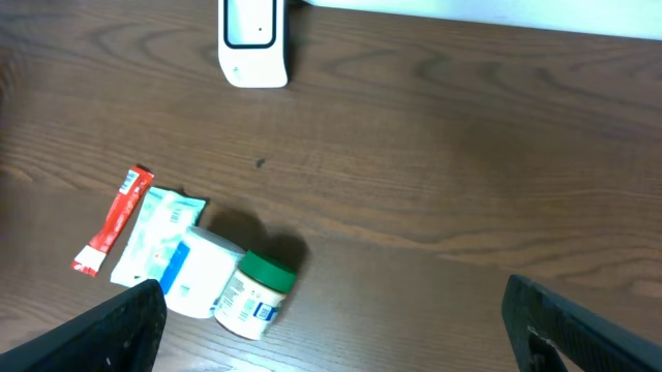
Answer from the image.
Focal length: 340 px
<question>Rejecting the object shown higher in the frame, which of the packet at (x=171, y=211) or the green lid would be chosen? Answer in JSON.</question>
<answer>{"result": "the green lid"}</answer>
<question>For a grab at the centre of this view, which way should the robot correct to get the packet at (x=171, y=211), left or right? Answer in JSON.</question>
<answer>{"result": "left"}</answer>
